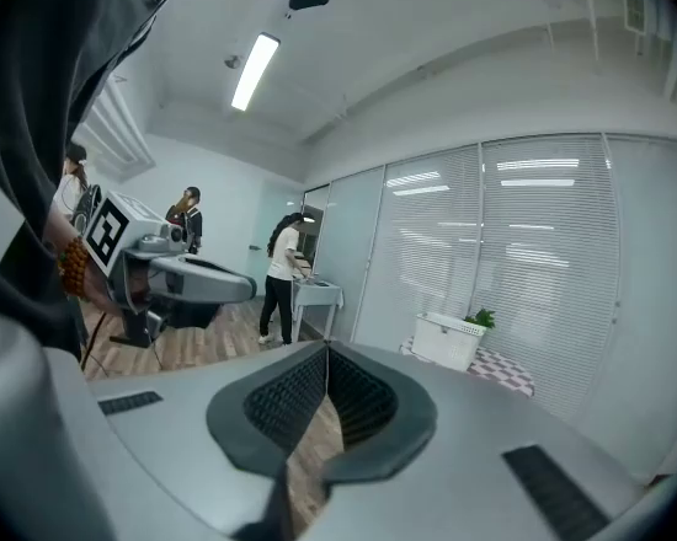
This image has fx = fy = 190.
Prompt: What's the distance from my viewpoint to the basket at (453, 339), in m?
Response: 0.827 m, roughly.

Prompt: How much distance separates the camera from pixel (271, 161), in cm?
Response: That's 306.8 cm.

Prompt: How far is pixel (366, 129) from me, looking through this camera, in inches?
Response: It's 91.5 in away.

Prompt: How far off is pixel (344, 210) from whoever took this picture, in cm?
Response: That's 257.1 cm.

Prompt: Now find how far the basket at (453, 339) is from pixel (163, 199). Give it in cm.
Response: They're about 382.8 cm apart.

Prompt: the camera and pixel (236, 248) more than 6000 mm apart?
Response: No

